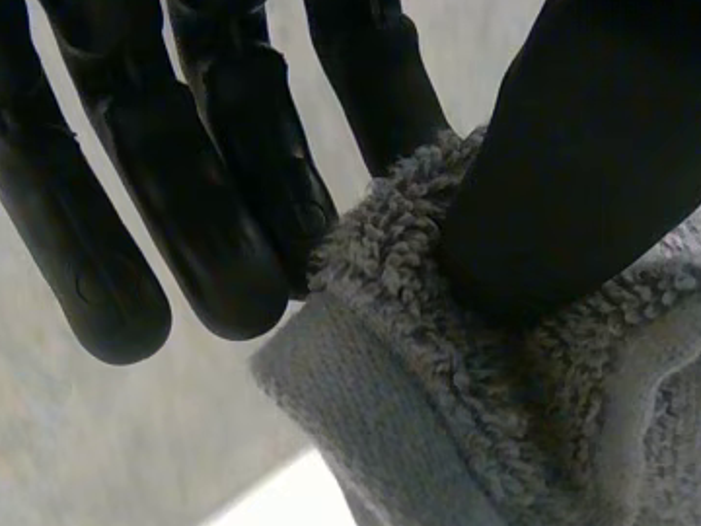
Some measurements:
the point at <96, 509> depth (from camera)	65.9 centimetres.
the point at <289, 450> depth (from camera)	73.4 centimetres.
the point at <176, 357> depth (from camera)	69.2 centimetres.
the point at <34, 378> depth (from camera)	64.1 centimetres.
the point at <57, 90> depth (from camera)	65.7 centimetres.
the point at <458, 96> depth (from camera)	82.3 centimetres.
